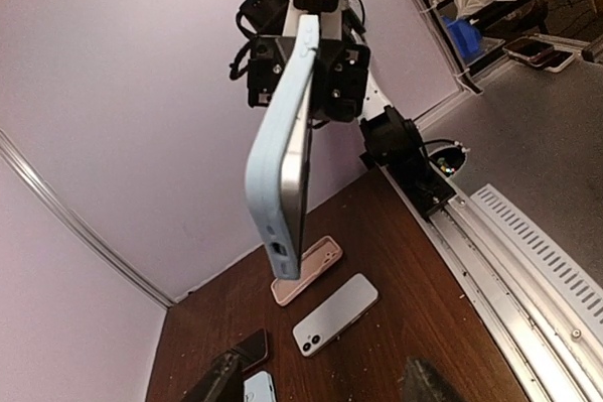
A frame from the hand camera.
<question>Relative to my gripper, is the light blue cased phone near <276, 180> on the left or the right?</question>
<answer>left</answer>
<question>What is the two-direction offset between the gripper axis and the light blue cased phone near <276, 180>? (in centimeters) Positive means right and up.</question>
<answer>(-1.6, 4.7)</answer>
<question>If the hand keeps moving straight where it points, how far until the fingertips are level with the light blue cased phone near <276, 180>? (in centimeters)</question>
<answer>3.7</answer>
